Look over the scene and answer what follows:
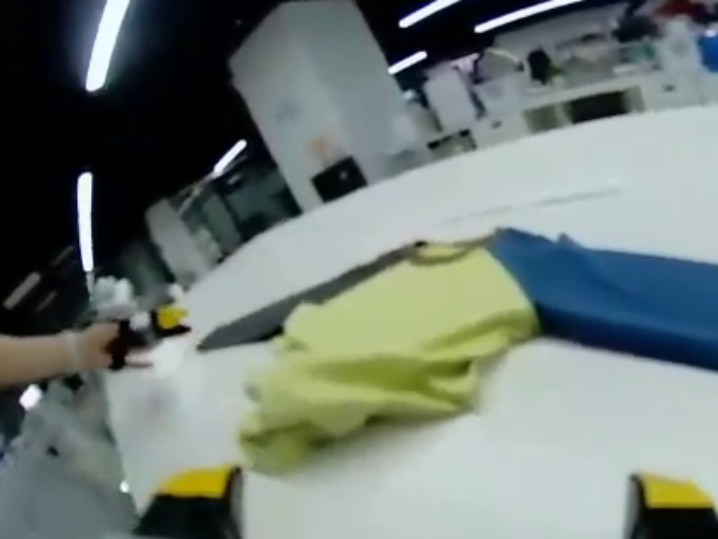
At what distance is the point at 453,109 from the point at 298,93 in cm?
134.7

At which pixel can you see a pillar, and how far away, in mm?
(317, 102), 2802 mm

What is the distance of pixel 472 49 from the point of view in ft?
16.106

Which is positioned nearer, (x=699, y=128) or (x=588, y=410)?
(x=588, y=410)

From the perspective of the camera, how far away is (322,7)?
2740 millimetres

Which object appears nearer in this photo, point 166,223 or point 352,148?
point 352,148

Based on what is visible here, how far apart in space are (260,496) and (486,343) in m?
0.205

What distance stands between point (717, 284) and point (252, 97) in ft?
12.210

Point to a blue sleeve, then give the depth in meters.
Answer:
(713, 317), 0.142 meters

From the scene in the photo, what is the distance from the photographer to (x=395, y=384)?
9.20 inches

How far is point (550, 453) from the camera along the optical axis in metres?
0.149

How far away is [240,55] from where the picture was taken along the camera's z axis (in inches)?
118.26

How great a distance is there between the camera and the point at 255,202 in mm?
5451

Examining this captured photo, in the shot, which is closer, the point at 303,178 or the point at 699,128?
the point at 699,128

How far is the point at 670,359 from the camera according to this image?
14.6cm

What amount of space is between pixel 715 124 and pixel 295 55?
3.002 metres

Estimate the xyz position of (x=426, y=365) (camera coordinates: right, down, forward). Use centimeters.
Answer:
(4.4, 6.5, 23.3)

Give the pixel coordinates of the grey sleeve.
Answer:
(283, 312)

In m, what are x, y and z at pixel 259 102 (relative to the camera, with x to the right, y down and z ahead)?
(-1.022, -1.613, 3.167)

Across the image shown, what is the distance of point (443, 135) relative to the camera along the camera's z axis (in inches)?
98.98
